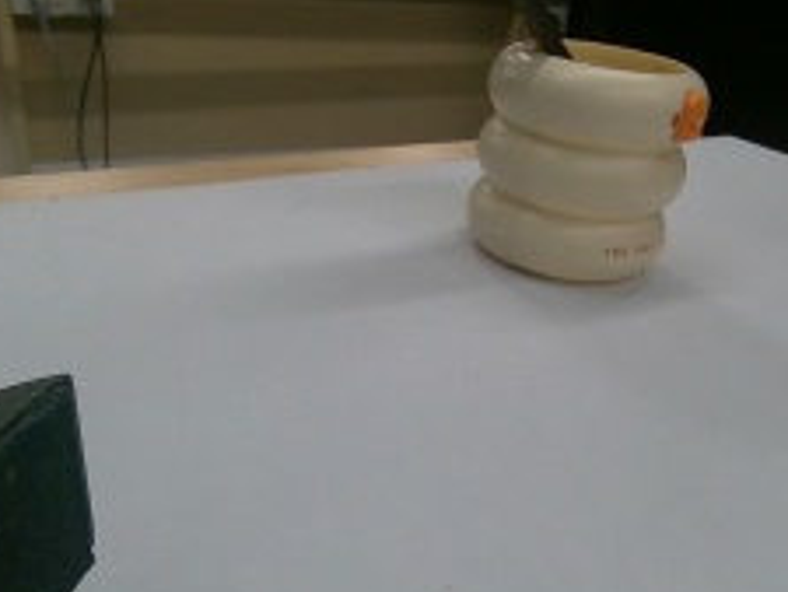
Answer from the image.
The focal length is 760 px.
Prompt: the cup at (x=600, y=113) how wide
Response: approx. 98 mm

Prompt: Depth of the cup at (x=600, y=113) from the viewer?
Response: approx. 331 mm

